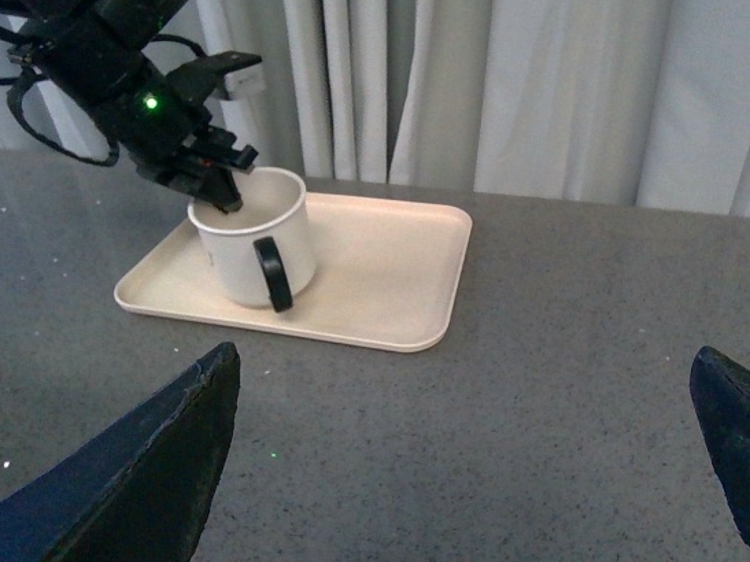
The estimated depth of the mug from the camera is 17 inches.
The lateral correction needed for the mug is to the left.
